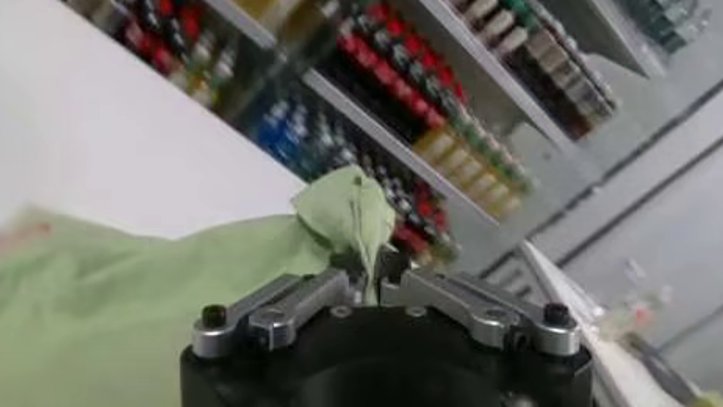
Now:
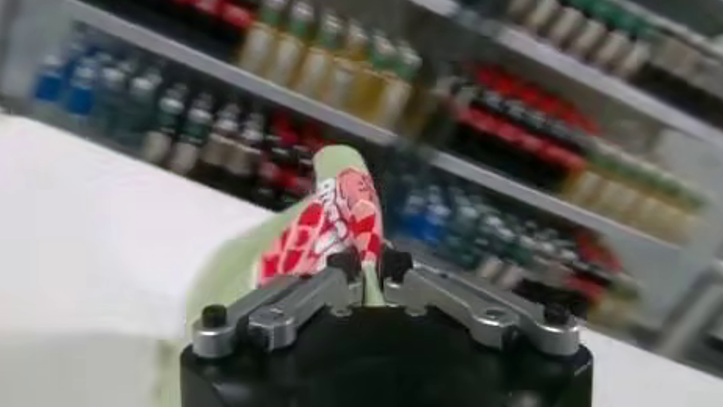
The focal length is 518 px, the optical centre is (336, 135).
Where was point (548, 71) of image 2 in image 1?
[438, 27]
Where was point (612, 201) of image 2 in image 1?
[458, 168]
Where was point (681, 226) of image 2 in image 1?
[506, 205]
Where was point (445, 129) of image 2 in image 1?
[324, 49]
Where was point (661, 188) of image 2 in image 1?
[500, 168]
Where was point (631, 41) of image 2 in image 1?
[517, 25]
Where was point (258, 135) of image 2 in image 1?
out of view
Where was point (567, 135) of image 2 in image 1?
[438, 95]
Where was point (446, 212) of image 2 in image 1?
[305, 133]
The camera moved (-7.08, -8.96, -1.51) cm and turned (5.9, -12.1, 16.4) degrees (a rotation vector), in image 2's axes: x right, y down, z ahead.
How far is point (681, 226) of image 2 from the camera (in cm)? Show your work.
In image 1: (506, 205)
Lens distortion: small
With the camera's turn undone = (506, 205) rotated by (-5.9, 12.1, -16.4) degrees = (664, 196)
Shift in y = 196 - 226 = -30 px
Pixels from centre = 196 - 135 = 61 px
Depth = (focal length * move down - pixels from centre * move ahead) / shift = (518 * (-8.96) - 61 * (-1.51)) / (-30) = (-4641.28 - (-92.11)) / (-30) = -4549.17 / (-30) = 151.6 cm
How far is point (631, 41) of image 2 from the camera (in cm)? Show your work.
In image 1: (517, 25)
Lens distortion: small
With the camera's turn undone = (517, 25) rotated by (-5.9, 12.1, -16.4) degrees = (609, 5)
Shift in y = 5 - 41 = -36 px
Pixels from centre = 5 - 135 = -130 px
Depth = (focal length * move down - pixels from centre * move ahead) / shift = (518 * (-8.96) - (-130) * (-1.51)) / (-36) = (-4641.28 - 196.3) / (-36) = -4837.58 / (-36) = 134.4 cm
